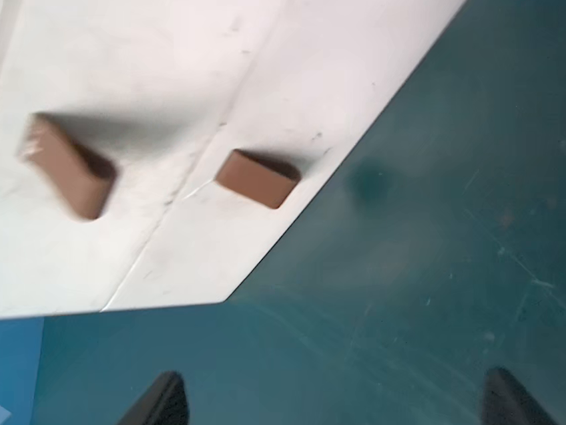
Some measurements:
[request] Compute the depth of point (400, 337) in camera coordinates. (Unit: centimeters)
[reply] Approximately 19.3 cm.
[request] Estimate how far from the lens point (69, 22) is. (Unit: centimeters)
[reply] Approximately 12.7 cm.
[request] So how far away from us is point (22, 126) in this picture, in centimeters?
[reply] Approximately 15.1 cm.
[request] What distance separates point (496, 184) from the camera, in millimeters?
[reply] Approximately 161 mm.
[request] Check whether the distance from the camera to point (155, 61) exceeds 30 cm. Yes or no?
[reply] No.
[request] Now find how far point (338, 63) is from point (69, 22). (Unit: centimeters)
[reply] Approximately 9.5 cm.
